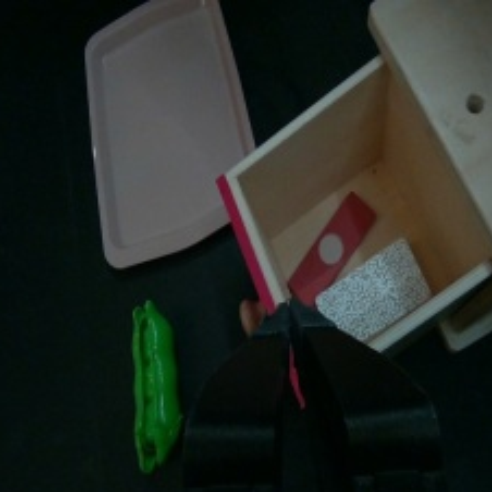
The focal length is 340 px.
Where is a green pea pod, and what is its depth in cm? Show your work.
Position in the image: (151, 379)
Opposite edges: (134, 387), (178, 386)
Apparent size = √((178 - 134)² + (387 - 386)²) = 44 px
Physical size ≈ 3.0 cm
Distance = focal length · physical size / apparent size = 340 · 3.0 / 44 = 23.2 cm
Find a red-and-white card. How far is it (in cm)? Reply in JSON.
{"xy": [338, 240], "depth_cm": 26.6}
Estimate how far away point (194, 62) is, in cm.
35.2
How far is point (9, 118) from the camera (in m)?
0.387
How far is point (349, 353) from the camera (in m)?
0.096
